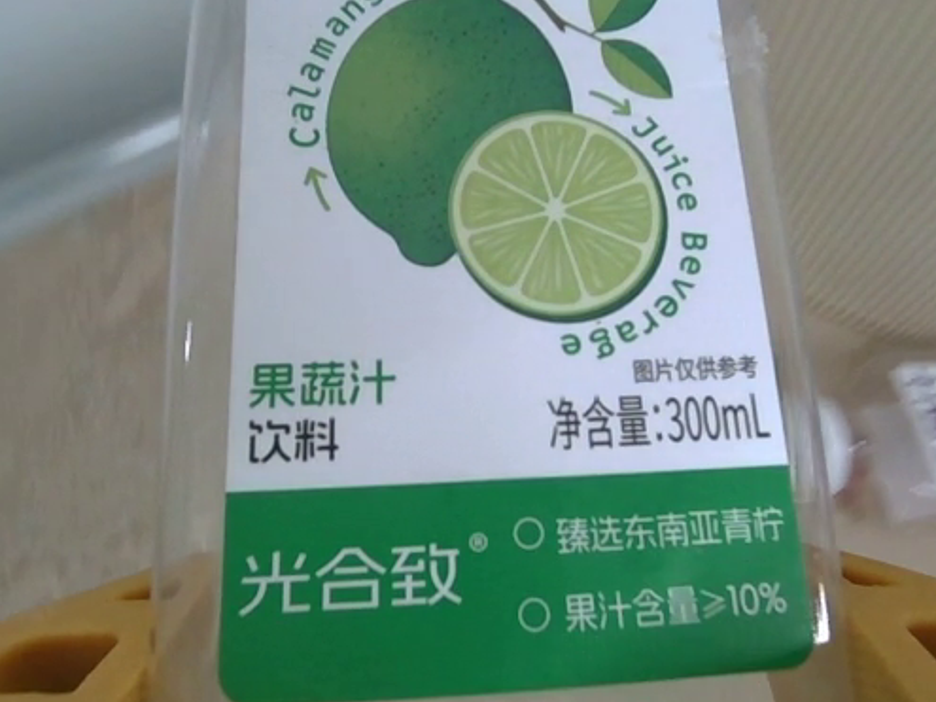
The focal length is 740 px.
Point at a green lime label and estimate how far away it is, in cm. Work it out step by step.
Location: (509, 477)
Opposite edges: (237, 284), (759, 284)
Span in pixels = 759 - 237 = 522 px
Physical span ~ 5.1 cm
Distance = focal length * physical span / span in pixels = 740 * 5.1 / 522 = 7.2 cm
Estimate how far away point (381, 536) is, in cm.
6.4
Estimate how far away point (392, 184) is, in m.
0.07
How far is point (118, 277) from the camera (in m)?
0.34
